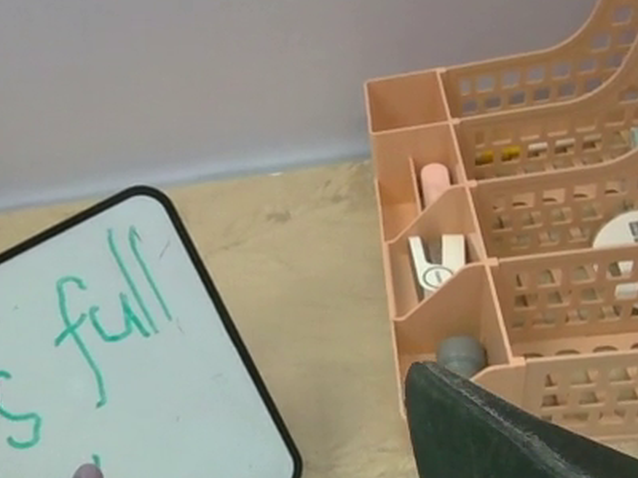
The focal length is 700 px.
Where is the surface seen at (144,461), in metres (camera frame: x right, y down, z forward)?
(-0.103, 0.131, 0.390)

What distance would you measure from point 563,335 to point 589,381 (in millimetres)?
89

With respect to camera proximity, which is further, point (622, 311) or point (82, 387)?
point (622, 311)

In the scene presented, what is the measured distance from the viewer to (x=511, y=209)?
21.14 inches

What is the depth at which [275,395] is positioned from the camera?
0.508 meters

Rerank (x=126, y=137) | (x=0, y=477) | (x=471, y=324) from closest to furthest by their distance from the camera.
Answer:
(x=0, y=477) → (x=471, y=324) → (x=126, y=137)

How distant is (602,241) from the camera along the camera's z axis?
0.534 meters

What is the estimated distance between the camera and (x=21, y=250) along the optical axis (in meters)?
0.366

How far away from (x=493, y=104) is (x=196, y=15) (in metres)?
0.275

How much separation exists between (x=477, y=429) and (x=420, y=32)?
1.899 feet

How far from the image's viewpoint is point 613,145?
1.997ft

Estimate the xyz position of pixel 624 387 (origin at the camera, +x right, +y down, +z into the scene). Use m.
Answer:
(0.171, 0.086, 0.418)

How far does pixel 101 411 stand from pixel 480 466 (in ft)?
1.028

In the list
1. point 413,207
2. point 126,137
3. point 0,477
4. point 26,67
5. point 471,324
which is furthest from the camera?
point 126,137

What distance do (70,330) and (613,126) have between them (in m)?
0.448

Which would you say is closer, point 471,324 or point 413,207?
point 471,324

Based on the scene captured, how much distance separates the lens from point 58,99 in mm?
680

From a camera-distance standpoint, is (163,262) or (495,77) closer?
(163,262)

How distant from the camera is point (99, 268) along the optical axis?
37.9 cm

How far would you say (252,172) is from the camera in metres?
0.727

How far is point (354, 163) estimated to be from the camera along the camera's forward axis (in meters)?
0.706

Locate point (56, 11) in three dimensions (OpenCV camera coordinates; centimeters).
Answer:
(-23.9, -20.7, 62.1)

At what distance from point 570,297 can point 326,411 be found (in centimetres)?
17.9
